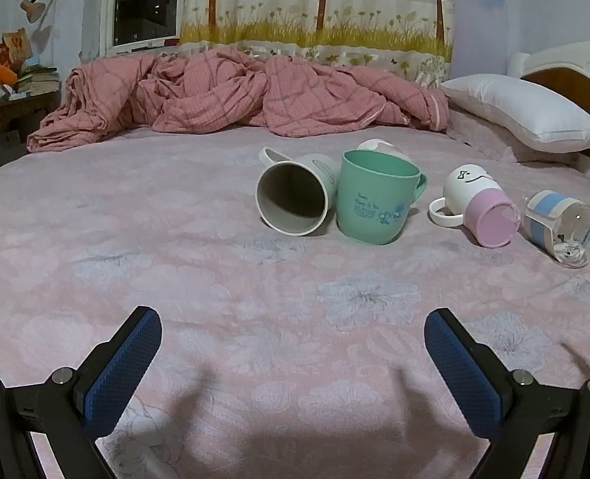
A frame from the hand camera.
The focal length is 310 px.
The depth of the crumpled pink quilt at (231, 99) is 34.9 inches.
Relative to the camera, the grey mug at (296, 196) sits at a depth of 15.1 inches.
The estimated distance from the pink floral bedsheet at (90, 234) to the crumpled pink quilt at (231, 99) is 28.7 inches.
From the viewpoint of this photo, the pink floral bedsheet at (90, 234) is 11.8 inches away.
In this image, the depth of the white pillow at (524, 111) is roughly 25.8 inches.
